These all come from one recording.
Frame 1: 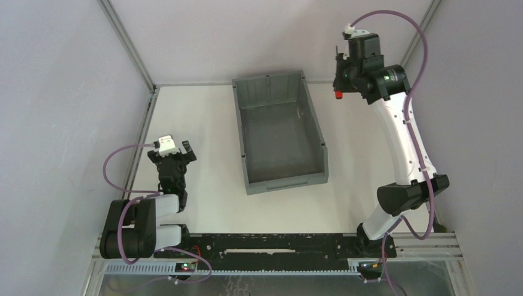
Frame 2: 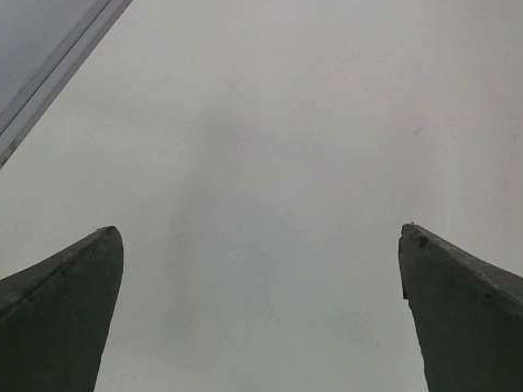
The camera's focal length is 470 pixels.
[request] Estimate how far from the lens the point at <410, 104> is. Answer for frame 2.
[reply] 319 mm
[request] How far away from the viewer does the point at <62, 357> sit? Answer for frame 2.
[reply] 103 mm
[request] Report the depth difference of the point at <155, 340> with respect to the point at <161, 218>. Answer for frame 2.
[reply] -36 mm
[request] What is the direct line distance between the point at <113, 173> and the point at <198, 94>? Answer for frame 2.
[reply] 80 mm
